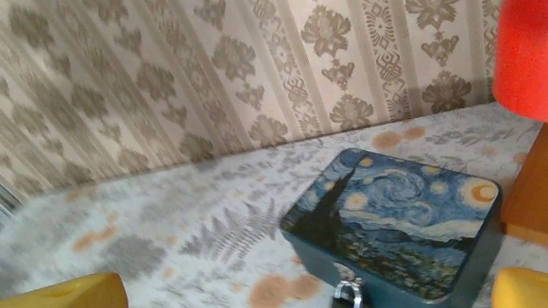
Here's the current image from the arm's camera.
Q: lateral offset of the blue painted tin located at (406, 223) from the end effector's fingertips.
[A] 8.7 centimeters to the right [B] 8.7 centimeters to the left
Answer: A
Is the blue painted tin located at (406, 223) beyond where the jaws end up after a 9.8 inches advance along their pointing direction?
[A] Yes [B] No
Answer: B
